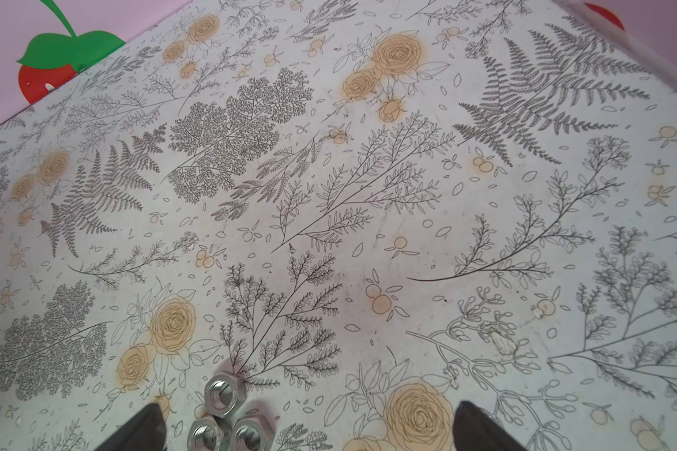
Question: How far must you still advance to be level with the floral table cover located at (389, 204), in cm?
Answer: 15.0 centimetres

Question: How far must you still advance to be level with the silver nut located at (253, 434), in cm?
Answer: 6.0 centimetres

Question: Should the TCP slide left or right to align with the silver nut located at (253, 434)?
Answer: left

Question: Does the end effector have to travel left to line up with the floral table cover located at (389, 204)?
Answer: nope

